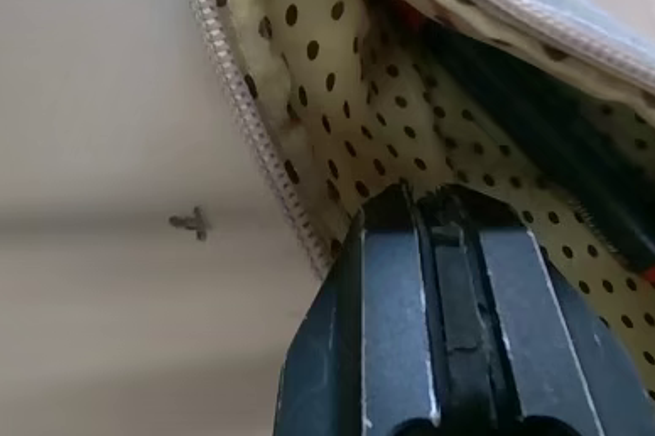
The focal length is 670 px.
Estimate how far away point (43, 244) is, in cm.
13.4
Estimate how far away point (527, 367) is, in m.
0.061
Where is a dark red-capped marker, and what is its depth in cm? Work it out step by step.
Position in the image: (584, 198)
Opposite edges: (534, 163), (583, 117)
Size in the image = √((583 - 534)² + (163 - 117)²) = 67 px
Real size ≈ 1.3 cm
Depth = focal length × real size / size in the image = 670 × 1.3 / 67 = 13.0 cm
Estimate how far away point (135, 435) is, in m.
0.127
